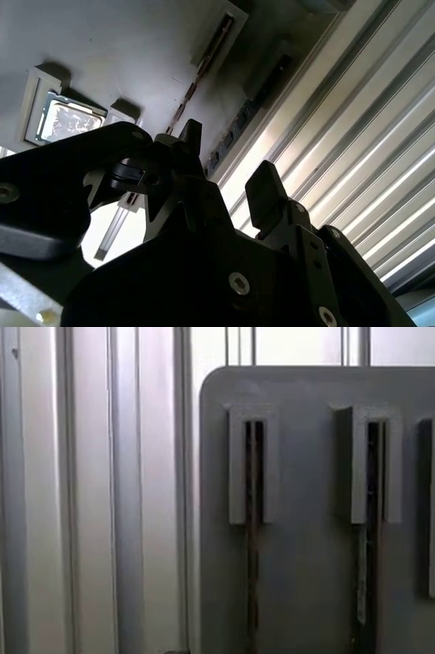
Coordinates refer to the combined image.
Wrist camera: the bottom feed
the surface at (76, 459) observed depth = 195 millimetres
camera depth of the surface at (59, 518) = 196 millimetres
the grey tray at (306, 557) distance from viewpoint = 191 millimetres
